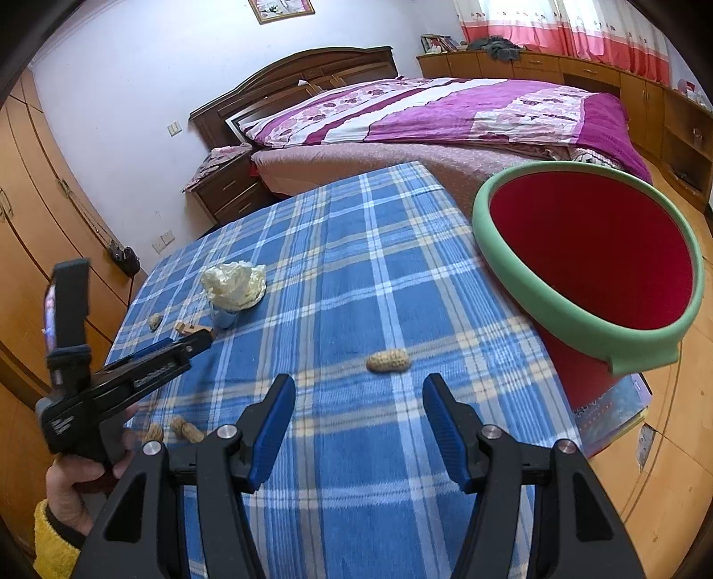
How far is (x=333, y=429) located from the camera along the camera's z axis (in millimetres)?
159

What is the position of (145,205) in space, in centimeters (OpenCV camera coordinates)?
(-148.1, -73.1, 138.2)

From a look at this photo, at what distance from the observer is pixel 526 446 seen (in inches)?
2.74

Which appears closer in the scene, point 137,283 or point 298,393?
point 298,393

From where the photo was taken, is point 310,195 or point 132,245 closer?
point 310,195

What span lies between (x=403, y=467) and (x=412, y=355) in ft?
0.241

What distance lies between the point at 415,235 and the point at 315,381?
166mm

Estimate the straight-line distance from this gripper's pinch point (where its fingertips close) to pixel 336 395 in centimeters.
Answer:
5.1

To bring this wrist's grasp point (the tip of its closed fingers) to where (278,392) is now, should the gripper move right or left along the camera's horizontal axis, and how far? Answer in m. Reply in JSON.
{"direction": "left", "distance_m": 0.032}

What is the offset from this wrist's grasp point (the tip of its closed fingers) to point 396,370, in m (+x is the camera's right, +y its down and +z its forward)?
(0.024, 0.002, 0.042)

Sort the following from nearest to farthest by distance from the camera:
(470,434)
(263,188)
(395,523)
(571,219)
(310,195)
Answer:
(470,434), (395,523), (571,219), (310,195), (263,188)

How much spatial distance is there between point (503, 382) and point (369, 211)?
24.6 centimetres

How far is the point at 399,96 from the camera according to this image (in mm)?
1279

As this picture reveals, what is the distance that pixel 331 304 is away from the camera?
23.0 centimetres

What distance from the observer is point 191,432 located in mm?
174

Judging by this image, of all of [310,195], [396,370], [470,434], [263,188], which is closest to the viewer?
[470,434]

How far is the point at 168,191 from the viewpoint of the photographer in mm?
1456

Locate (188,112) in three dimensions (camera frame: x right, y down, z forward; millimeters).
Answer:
(-1188, -1383, 1267)

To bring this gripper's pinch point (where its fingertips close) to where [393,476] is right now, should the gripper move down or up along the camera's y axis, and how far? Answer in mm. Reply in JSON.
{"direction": "down", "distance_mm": 55}

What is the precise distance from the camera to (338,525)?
0.118 meters

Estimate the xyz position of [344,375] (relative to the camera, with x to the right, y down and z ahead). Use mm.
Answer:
(-9, 45, 182)

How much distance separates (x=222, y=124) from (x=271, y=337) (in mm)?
2037

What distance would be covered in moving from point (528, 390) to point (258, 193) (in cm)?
184.0

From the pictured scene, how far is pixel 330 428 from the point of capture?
0.160 m

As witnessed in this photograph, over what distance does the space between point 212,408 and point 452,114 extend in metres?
0.868

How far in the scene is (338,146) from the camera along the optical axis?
94.3 cm

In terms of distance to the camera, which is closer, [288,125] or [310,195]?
[310,195]
